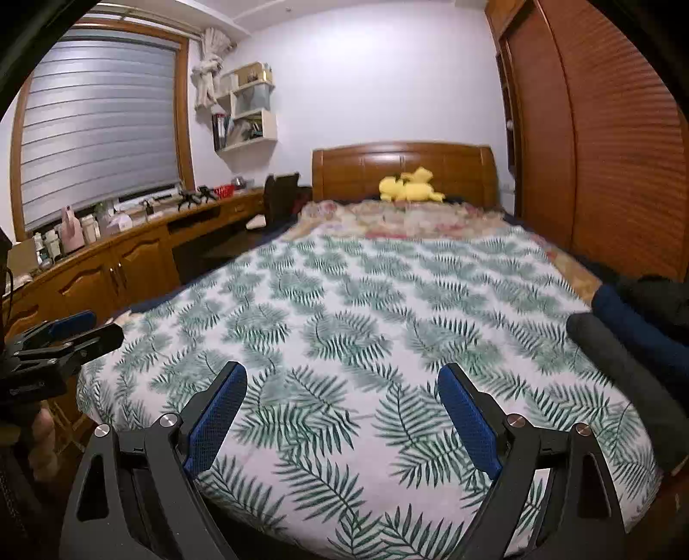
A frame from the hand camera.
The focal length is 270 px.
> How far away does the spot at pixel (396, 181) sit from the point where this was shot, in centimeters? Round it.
About 179 centimeters.
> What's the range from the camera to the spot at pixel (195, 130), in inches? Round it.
About 61 inches.
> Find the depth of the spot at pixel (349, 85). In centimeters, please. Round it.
About 162 centimeters.
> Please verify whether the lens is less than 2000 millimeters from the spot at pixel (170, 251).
Yes.
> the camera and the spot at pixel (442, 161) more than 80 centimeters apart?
Yes.
